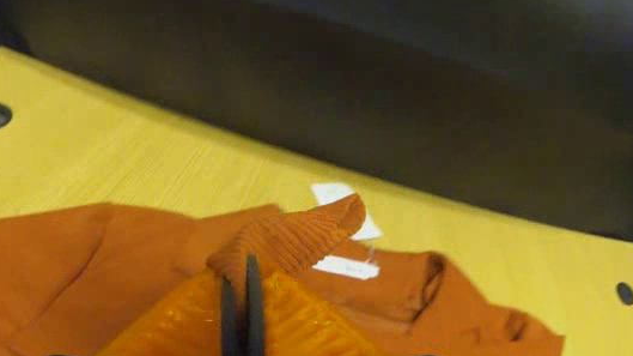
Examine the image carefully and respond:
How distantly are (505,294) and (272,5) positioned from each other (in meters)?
0.38

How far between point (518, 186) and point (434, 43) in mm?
236

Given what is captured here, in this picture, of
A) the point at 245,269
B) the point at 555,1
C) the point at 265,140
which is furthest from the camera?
the point at 265,140

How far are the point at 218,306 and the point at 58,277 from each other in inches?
6.44

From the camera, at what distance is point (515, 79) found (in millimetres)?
308

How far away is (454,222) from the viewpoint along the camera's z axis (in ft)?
1.35

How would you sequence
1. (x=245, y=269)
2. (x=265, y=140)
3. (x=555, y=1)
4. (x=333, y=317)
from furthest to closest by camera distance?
(x=265, y=140) > (x=555, y=1) > (x=245, y=269) > (x=333, y=317)

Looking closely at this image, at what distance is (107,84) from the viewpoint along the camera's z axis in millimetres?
376

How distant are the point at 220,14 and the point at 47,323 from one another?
303mm

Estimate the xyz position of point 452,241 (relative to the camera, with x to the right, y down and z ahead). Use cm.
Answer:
(14.4, 7.9, 38.2)

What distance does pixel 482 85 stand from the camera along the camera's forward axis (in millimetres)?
319

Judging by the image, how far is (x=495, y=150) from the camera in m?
0.38

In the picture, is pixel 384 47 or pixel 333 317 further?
pixel 384 47

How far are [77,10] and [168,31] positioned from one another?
110 mm

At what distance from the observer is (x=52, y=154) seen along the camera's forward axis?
275mm

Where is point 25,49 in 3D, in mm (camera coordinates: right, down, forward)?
(-347, -163, 337)

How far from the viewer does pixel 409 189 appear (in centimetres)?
43.7

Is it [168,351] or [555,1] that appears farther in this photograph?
[555,1]

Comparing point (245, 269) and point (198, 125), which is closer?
point (245, 269)

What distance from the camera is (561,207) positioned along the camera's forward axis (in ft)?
1.44

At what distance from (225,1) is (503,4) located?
0.24 metres

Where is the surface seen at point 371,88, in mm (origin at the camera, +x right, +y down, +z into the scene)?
(52, -91, 339)

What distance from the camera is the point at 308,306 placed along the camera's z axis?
0.12 metres
